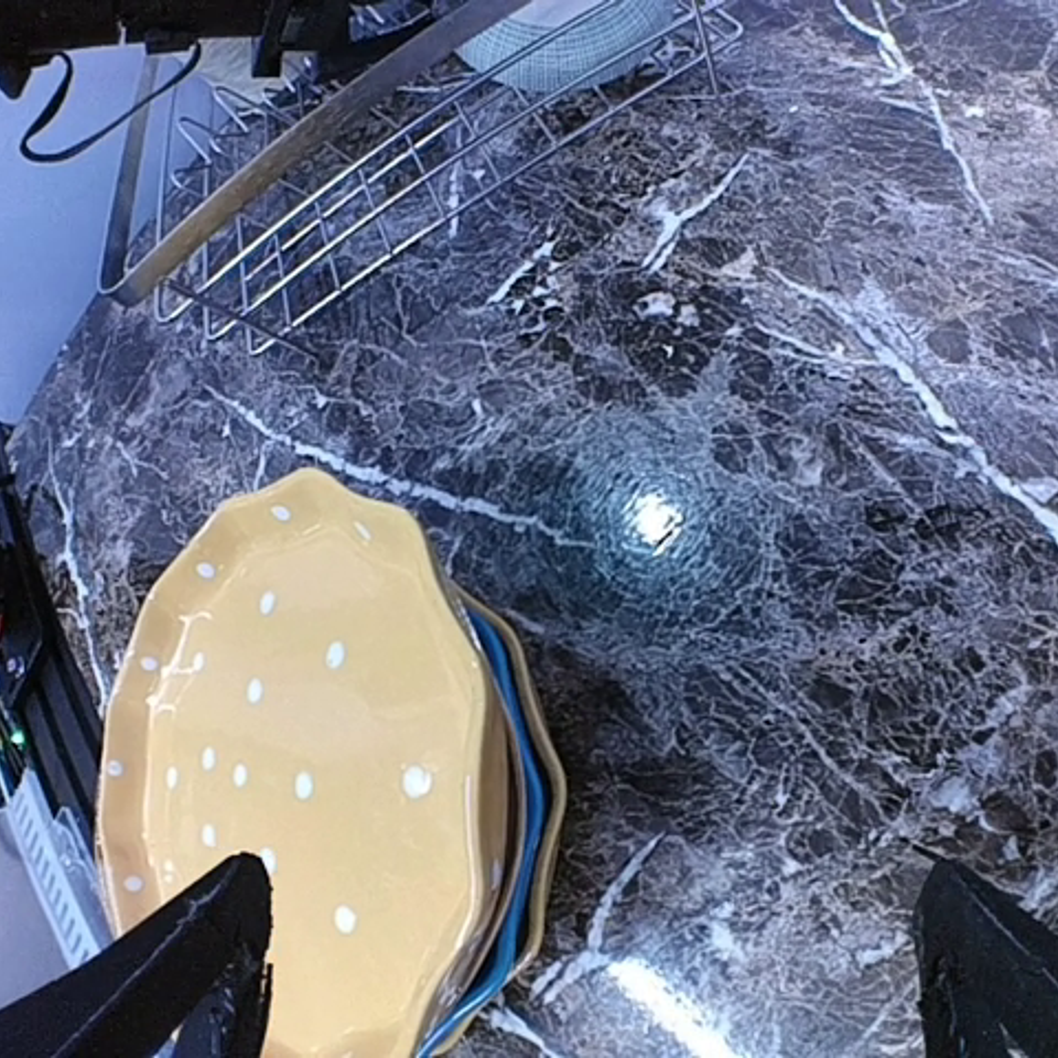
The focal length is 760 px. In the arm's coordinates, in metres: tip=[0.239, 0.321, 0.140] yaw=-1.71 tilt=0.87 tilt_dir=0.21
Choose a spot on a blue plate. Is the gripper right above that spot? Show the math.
Blue plate: pixel (497, 968)
Where the gripper would land: (764, 848)
Offset right in the picture ≈ -0.065 m
Offset up in the picture ≈ -0.032 m
Picture right, in the arm's axes = (cos(yaw), sin(yaw)) = (cos(-1.71), sin(-1.71)) = (-0.139, -0.990)
Picture up, in the arm's axes = (-sin(yaw), cos(yaw)) = (0.990, -0.139)
Move = offset right * picture right + offset up * picture up = -0.065 * (-0.139, -0.990) + (-0.032) * (0.990, -0.139) = (-0.023, 0.069) m
Goal = tip + move = (0.239, 0.321) + (-0.023, 0.069) = (0.216, 0.390) m
Distance to move = sqrt((-0.023)^2 + 0.069^2) = 0.073 m
Lined up (within 0.02 m)? 0.073 >= 0.02, so no
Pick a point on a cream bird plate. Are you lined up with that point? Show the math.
Cream bird plate: pixel (307, 717)
Where the gripper would land: (764, 848)
Offset right in the picture ≈ -0.121 m
Offset up in the picture ≈ 0.037 m
Picture right, in the arm's axes = (cos(yaw), sin(yaw)) = (cos(-1.71), sin(-1.71)) = (-0.139, -0.990)
Picture up, in the arm's axes = (-sin(yaw), cos(yaw)) = (0.990, -0.139)
Move = offset right * picture right + offset up * picture up = -0.121 * (-0.139, -0.990) + 0.037 * (0.990, -0.139) = (0.053, 0.115) m
Goal = tip + move = (0.239, 0.321) + (0.053, 0.115) = (0.292, 0.436) m
Distance to move = sqrt(0.053^2 + 0.115^2) = 0.127 m
Lined up (within 0.02 m)? 0.127 >= 0.02, so no
